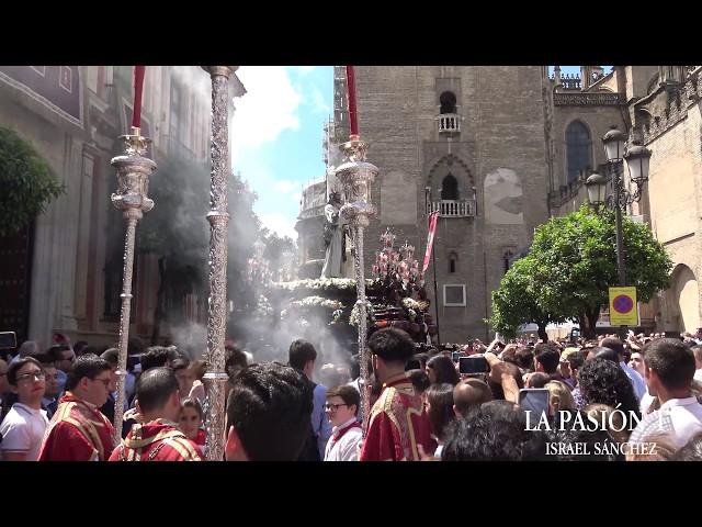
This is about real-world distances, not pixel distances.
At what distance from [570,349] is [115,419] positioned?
4.39m

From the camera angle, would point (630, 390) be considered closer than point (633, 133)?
Yes

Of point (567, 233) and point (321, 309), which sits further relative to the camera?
point (567, 233)

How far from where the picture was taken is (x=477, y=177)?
29.0 metres

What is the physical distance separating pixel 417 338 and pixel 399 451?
7.17 meters

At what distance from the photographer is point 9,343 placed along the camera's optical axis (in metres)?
5.25

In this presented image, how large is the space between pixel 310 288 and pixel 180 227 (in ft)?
16.0

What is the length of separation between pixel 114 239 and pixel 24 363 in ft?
33.5

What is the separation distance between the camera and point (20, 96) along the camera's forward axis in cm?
1070

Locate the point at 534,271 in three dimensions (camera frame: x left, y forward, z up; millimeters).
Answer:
(-5871, 20172, -263)

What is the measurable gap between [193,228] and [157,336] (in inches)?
122

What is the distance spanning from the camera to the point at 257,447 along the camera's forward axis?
2213 mm

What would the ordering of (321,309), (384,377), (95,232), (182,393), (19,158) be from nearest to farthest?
(384,377) → (182,393) → (19,158) → (321,309) → (95,232)

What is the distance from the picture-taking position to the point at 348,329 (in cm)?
1108

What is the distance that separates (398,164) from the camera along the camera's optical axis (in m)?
28.8

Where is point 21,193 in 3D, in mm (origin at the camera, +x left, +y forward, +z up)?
(4646, 8898, 982)

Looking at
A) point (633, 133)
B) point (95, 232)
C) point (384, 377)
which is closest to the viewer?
point (384, 377)

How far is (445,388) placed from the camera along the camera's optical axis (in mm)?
3754

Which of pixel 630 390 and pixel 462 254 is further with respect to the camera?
pixel 462 254

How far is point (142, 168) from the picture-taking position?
3592 millimetres

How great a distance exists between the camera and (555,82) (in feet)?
141

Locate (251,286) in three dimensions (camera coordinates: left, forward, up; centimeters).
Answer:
(227, 1443, -51)

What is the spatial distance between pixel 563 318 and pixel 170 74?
537 inches
